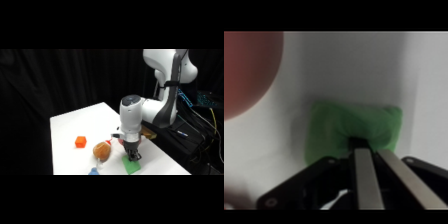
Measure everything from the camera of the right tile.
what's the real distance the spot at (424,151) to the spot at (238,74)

About 20.4 cm

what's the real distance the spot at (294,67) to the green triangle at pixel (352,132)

About 8.2 cm

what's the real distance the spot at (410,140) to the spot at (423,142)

About 1.6 cm

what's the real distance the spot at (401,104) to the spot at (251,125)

About 15.7 cm

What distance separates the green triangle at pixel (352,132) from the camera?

About 14.9 cm

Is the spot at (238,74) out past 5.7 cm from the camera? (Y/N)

Y

